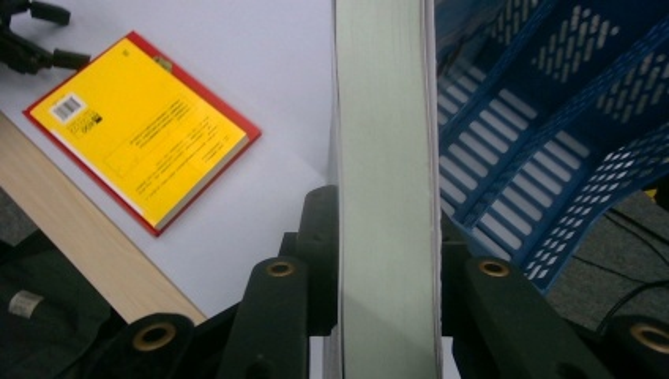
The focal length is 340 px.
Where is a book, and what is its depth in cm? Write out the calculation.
Pixel: (149, 131)
Edge pixels: (92, 176), (188, 75)
Size in the image = √((188 - 92)² + (176 - 75)²) = 139 px
Actual size ≈ 17.1 cm
Depth = focal length × actual size / size in the image = 340 × 17.1 / 139 = 41.8 cm
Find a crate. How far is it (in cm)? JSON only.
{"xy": [590, 51], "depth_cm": 37.2}
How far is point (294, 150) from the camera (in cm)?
43.3
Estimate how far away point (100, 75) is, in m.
0.426
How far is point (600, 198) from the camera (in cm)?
34.8
